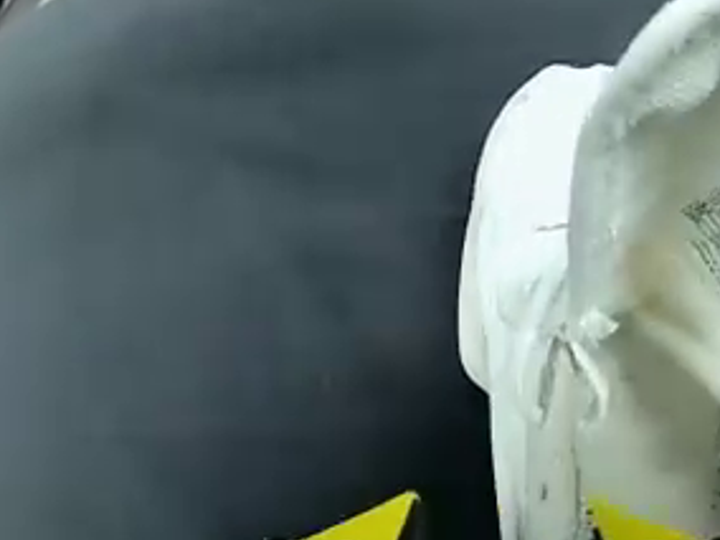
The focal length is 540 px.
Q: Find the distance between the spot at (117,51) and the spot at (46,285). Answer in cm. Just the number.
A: 18.6
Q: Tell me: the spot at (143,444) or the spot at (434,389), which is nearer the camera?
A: spot at (434,389)
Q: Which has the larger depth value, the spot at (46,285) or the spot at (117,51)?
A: spot at (117,51)
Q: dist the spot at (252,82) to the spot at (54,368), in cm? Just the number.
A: 19.2
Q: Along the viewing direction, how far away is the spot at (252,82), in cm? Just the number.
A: 29.2
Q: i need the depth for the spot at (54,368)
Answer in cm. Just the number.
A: 25.9
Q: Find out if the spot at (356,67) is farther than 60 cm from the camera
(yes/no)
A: no
